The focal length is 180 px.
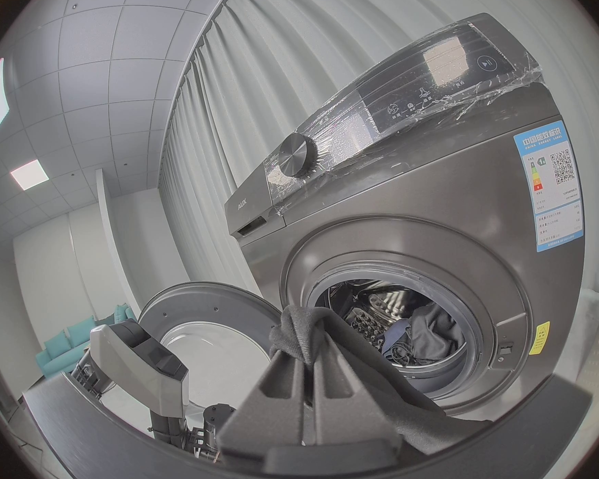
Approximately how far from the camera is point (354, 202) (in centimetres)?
20.4

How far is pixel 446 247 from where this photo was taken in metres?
0.156

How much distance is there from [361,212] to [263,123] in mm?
1006

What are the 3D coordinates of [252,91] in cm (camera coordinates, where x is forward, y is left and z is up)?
(88.6, 29.6, 92.0)

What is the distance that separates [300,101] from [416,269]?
3.195 feet

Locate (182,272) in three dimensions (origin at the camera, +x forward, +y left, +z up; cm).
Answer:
(353.6, 260.4, -74.1)

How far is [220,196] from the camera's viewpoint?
146.1 cm

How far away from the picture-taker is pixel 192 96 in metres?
1.395

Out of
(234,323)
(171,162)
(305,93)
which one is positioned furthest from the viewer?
(171,162)

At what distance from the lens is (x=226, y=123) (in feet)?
3.698

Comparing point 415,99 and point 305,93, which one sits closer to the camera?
point 415,99

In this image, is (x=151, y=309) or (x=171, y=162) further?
(x=171, y=162)

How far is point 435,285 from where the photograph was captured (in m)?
0.173

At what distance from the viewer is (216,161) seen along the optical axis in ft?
4.423

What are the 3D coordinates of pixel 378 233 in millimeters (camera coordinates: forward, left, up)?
(207, -98, 8)

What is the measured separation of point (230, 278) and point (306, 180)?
1.892 m

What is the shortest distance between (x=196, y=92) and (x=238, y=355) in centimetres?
217.2

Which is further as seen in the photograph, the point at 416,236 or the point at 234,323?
the point at 234,323

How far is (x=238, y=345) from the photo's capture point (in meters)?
0.353

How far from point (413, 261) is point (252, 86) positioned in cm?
127.0

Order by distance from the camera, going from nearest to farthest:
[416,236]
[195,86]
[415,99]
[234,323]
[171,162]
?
[415,99] → [416,236] → [234,323] → [195,86] → [171,162]

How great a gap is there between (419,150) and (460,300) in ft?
0.574

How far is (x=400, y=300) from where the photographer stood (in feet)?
1.693
